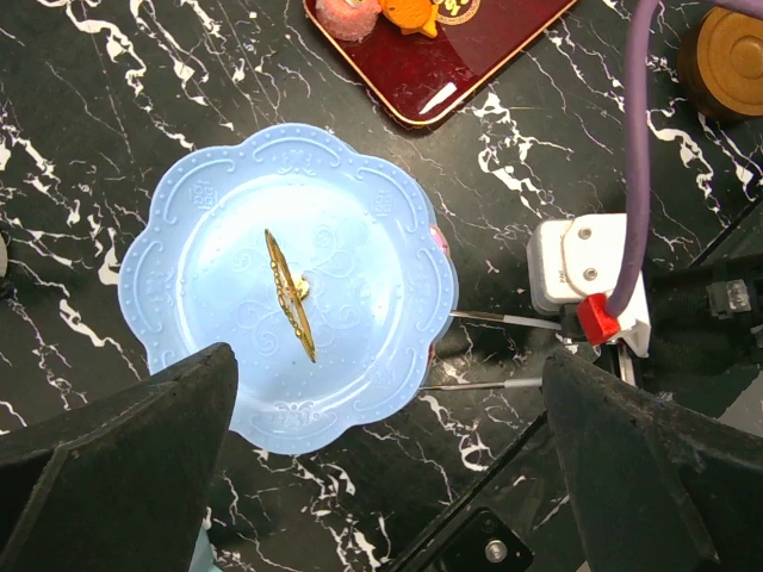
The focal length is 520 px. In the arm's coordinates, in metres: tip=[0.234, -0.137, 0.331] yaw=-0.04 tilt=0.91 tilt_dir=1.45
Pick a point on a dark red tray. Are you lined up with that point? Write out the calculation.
Dark red tray: pixel (421, 72)
Spot straight below the gripper: (367, 332)
Gap right in the image ≈ 0.060 m
Gap up in the image ≈ 0.227 m
Image right, in the arm's axes = (cos(yaw), sin(yaw)) = (cos(-0.04), sin(-0.04)) = (0.999, -0.040)
Image up, in the arm's axes = (-sin(yaw), cos(yaw)) = (0.040, 0.999)
Move = gap right × image right + gap up × image up = 0.060 × (0.999, -0.040) + 0.227 × (0.040, 0.999) = (0.069, 0.224) m
Target = tip + move = (0.234, -0.137) + (0.069, 0.224) = (0.303, 0.087) m
Distance to move = √(0.069² + 0.224²) = 0.234 m
Lined up (within 0.02 m)? 0.234 ≥ 0.02, so no
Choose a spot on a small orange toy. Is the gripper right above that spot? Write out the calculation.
Small orange toy: pixel (421, 24)
Spot straight below the gripper: (367, 332)
Gap right in the image ≈ 0.057 m
Gap up in the image ≈ 0.261 m
Image right, in the arm's axes = (cos(yaw), sin(yaw)) = (cos(-0.04), sin(-0.04)) = (0.999, -0.040)
Image up, in the arm's axes = (-sin(yaw), cos(yaw)) = (0.040, 0.999)
Move = gap right × image right + gap up × image up = 0.057 × (0.999, -0.040) + 0.261 × (0.040, 0.999) = (0.067, 0.258) m
Target = tip + move = (0.234, -0.137) + (0.067, 0.258) = (0.301, 0.121) m
Distance to move = √(0.067² + 0.258²) = 0.267 m
Lined up (within 0.02 m)? 0.267 ≥ 0.02, so no
